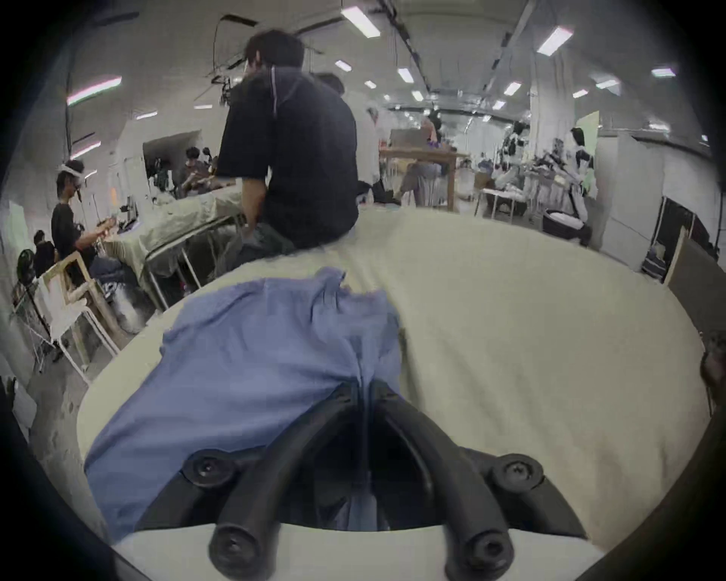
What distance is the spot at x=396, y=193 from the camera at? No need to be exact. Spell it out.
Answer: Two hundred seventeen centimetres.
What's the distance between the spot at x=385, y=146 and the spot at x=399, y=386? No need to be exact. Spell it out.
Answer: Two hundred seven centimetres.
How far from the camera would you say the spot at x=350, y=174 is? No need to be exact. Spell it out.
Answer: Fifty-six centimetres.
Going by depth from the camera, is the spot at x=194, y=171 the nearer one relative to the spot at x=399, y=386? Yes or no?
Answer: No.
